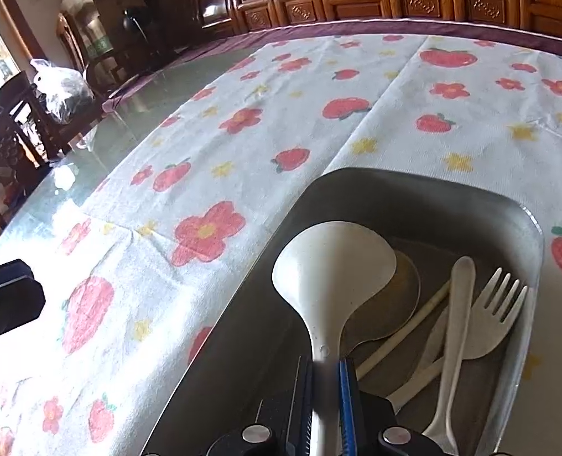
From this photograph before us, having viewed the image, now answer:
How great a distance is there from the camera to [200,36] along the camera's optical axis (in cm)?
152.6

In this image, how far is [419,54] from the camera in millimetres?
409

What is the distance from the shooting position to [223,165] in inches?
13.38

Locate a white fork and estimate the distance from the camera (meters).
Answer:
(494, 310), 0.141 meters

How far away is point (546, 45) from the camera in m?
0.619

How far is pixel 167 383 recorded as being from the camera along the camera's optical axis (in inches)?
7.49

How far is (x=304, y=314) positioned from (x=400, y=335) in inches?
2.58

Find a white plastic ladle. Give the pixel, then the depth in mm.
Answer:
[333,266], 136 mm

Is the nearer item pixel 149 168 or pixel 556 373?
pixel 556 373

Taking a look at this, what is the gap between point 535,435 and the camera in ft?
0.336

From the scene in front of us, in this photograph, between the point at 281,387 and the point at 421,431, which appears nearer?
the point at 421,431

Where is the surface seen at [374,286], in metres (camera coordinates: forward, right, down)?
(0.134, 0.038, 0.024)

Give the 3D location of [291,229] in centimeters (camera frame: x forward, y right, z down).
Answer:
(17.3, 0.5, 0.1)

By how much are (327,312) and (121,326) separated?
191 millimetres

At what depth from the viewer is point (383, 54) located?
1.440ft

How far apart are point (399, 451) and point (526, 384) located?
11.3 centimetres

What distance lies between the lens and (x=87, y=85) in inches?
54.09

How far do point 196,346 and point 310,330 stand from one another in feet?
0.365

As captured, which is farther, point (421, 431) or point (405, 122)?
point (405, 122)

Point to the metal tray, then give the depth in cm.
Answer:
(438, 183), 15.9 cm
